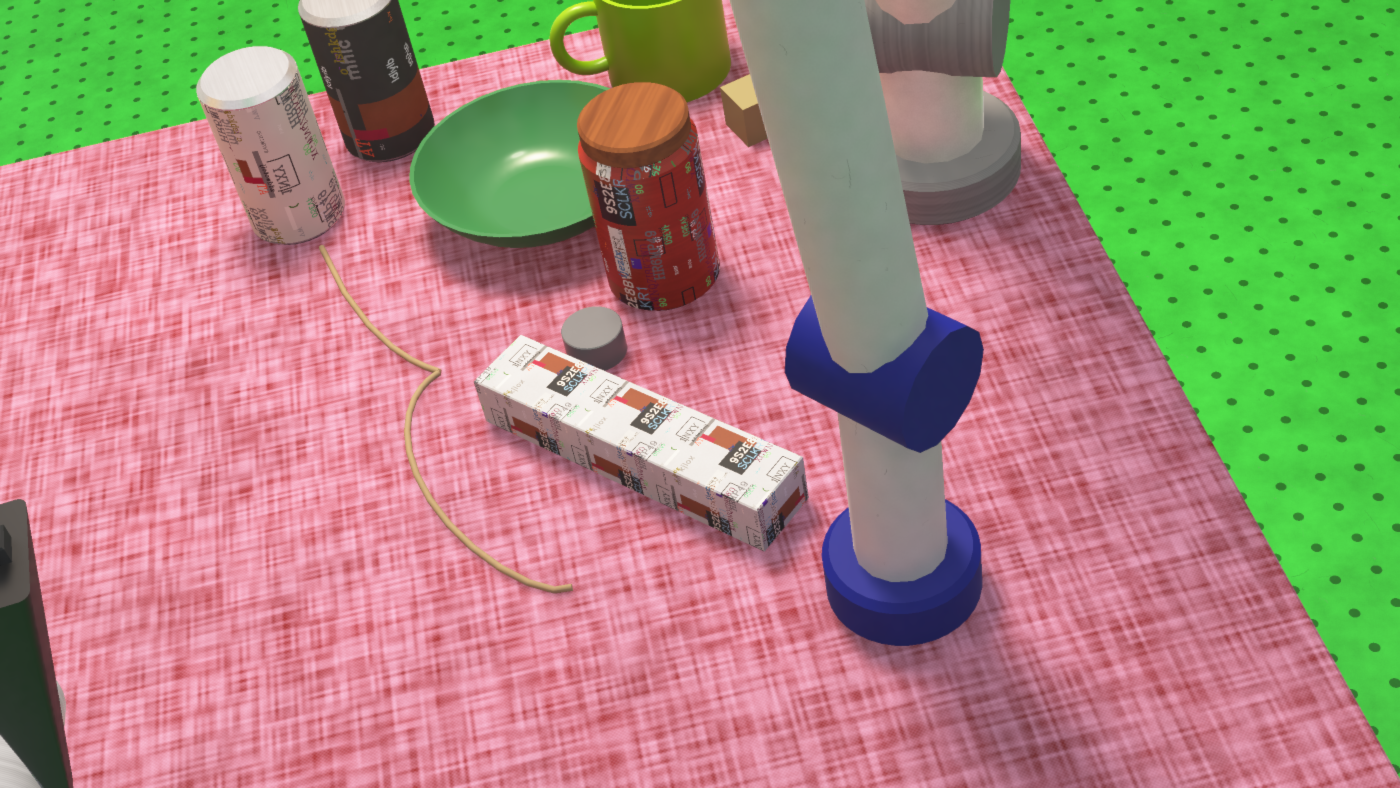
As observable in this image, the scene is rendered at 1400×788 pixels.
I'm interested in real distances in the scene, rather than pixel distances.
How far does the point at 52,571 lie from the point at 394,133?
0.390m

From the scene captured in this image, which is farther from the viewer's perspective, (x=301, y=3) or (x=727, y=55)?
(x=727, y=55)

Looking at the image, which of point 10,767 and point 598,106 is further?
point 598,106

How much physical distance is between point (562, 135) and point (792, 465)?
377mm

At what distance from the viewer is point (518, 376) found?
106.1cm

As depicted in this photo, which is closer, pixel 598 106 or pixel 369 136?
pixel 598 106

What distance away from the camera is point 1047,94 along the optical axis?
100.79 inches

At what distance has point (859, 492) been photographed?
2.894 feet

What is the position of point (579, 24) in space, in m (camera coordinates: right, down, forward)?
(-0.189, -0.580, 2.841)

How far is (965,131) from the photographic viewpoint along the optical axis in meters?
1.135

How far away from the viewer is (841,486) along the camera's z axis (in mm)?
1016

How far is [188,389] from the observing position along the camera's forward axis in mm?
1146

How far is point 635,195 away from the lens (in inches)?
41.80

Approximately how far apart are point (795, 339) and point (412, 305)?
41.2cm

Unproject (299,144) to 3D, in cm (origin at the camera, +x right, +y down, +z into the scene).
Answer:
(-26.1, -16.3, 118.2)

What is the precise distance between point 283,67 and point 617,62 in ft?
0.779

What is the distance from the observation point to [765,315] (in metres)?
1.120
